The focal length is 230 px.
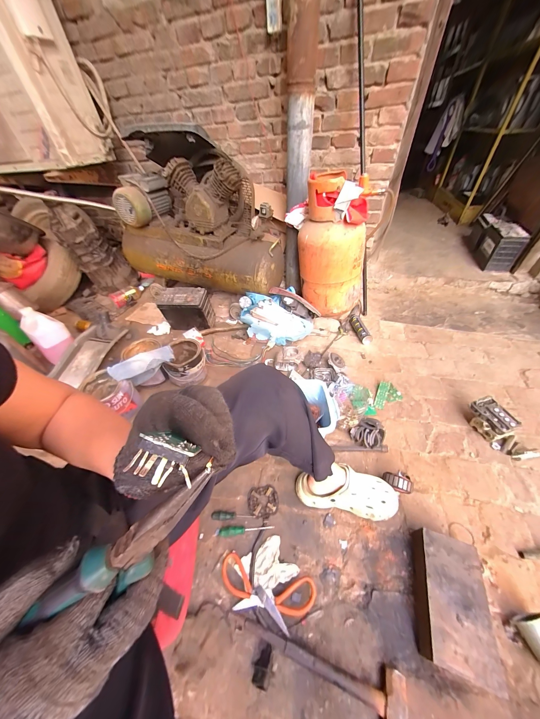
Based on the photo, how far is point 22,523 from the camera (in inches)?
10.76

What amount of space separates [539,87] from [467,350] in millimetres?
1486

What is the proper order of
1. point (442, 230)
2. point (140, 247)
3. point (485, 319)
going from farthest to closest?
point (442, 230) → point (140, 247) → point (485, 319)

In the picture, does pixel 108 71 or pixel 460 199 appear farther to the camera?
pixel 460 199

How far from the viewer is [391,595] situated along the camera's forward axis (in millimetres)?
533

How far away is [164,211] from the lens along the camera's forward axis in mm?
1311

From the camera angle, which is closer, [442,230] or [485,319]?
[485,319]

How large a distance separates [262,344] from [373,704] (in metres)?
1.062

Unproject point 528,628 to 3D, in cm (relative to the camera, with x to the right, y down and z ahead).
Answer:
(51.2, 53.4, 45.9)

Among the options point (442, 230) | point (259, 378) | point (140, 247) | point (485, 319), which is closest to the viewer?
point (259, 378)

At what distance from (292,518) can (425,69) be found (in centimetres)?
157.0

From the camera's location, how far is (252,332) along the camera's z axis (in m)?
1.146

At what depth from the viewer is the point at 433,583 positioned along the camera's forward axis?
1.642 feet

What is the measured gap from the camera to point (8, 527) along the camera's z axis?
0.266 meters

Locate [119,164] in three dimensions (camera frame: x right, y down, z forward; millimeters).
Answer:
(-949, -1231, 1462)

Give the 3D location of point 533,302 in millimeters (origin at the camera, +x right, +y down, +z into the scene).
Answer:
(1376, -296, 1208)

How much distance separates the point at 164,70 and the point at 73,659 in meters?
1.952

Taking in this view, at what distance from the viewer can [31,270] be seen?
4.430 ft

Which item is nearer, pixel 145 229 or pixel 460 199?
pixel 145 229

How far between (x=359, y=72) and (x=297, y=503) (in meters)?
1.636

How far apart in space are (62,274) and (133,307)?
461 millimetres

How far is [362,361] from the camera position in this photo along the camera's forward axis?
3.472 feet

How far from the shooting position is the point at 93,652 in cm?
14.1
